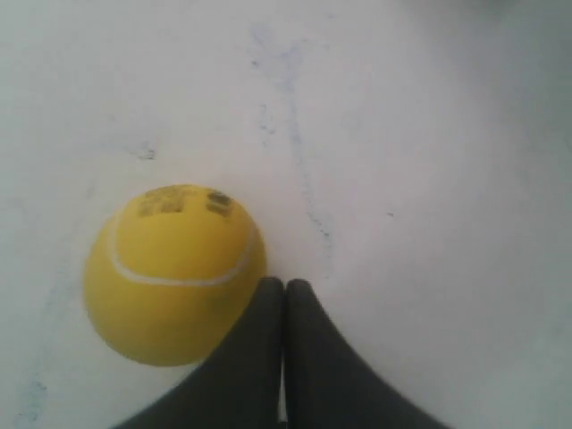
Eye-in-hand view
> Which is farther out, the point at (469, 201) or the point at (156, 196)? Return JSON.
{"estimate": "point at (469, 201)"}
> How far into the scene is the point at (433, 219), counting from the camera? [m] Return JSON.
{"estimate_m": 0.205}
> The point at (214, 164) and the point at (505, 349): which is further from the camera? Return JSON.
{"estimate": "point at (505, 349)"}
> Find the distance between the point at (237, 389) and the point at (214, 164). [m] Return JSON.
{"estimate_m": 0.125}
